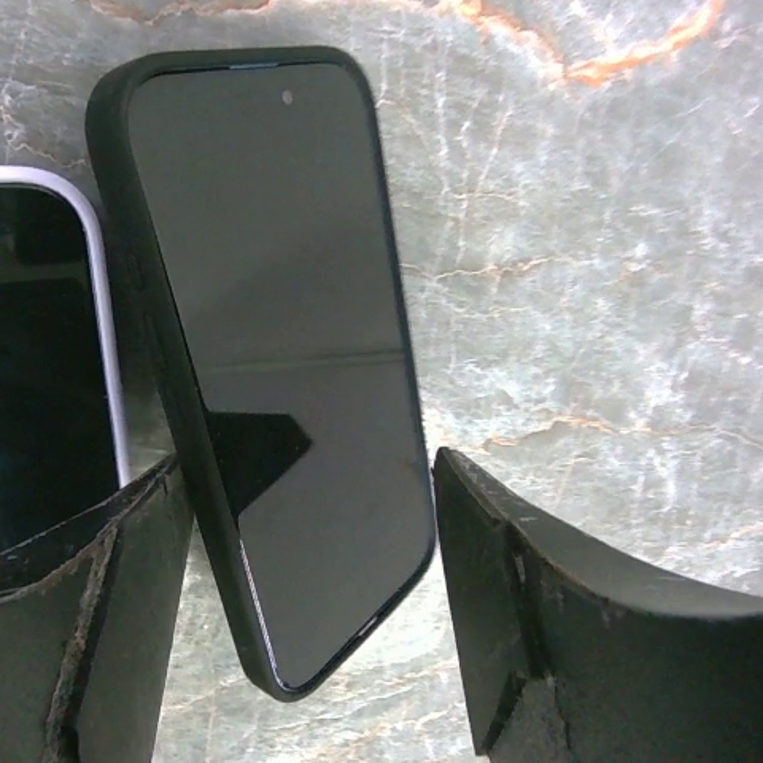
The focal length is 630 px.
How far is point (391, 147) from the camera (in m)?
0.168
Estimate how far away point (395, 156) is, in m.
0.170
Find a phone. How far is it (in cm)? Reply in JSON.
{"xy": [237, 159], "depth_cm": 13.6}
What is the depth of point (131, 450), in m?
0.158
